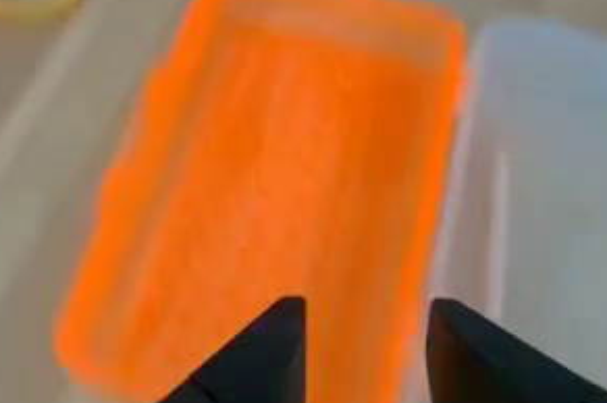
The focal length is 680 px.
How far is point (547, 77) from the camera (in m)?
0.359
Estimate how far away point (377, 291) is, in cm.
30.4
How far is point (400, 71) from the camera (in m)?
0.354
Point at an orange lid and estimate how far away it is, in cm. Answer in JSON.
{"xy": [271, 190], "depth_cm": 32.2}
